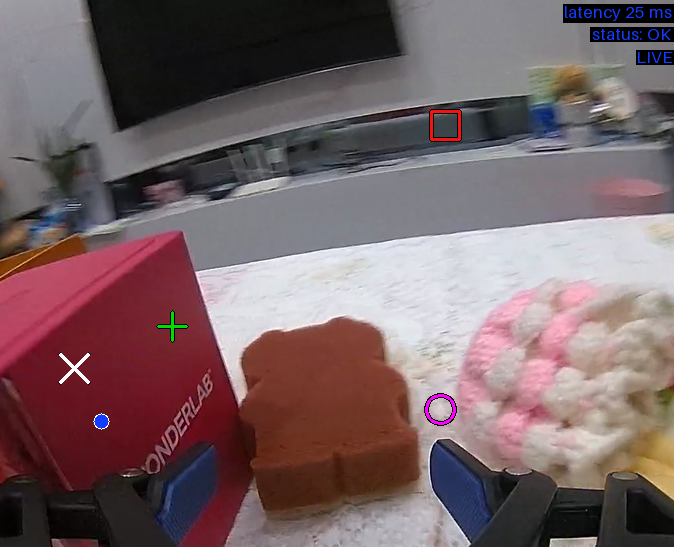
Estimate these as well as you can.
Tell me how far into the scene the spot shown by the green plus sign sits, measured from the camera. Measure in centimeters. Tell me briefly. The depth is 16.6 cm.
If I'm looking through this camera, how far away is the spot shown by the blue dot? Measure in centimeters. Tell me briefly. Close to 12.1 cm.
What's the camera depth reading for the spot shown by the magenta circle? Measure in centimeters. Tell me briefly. 23.1 cm.
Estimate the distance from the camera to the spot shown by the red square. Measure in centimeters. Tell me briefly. Close to 171.8 cm.
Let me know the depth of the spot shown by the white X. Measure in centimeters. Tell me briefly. Close to 11.4 cm.
